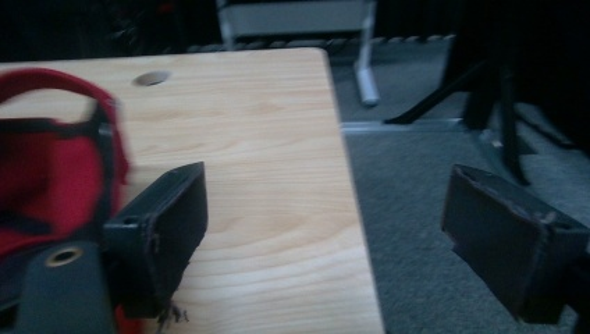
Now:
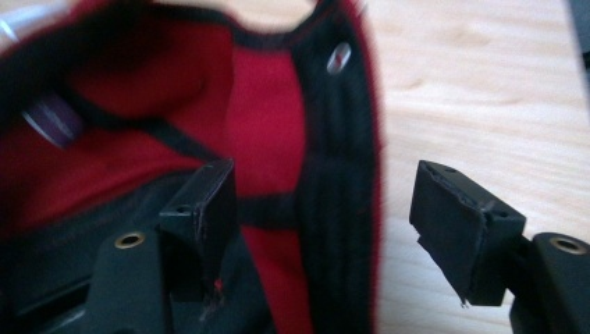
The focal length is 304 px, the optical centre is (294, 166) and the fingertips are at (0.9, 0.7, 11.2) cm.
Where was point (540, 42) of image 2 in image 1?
[313, 102]
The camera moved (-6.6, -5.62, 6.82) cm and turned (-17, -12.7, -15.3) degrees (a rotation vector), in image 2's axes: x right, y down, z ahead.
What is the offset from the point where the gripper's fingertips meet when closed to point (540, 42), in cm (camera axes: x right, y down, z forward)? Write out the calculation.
Match in image 1: (313, 102)
Lens distortion: small
Corrected for the turn = (313, 102) rotated by (17, 12.7, 15.3) degrees = (422, 12)
Shift in x = 422 - 540 = -118 px
Pixels from centre = 422 - 294 = 128 px
Depth = (focal length × move right - pixels from centre × move ahead) / shift = (304 × (-6.6) - 128 × 6.82) / (-118) = (-2006.4 - 872.96) / (-118) = -2879.36 / (-118) = 24.4 cm
Right of the camera ≈ 20.0 cm
Down from the camera ≈ -10.1 cm
From the fingertips = (right, down, depth) - fingertips = (20.0, -10.1, 24.4) - (0.9, 0.7, 11.2) = (19.1, -10.8, 13.2) cm
Would the fingertips close on that exact spot? no
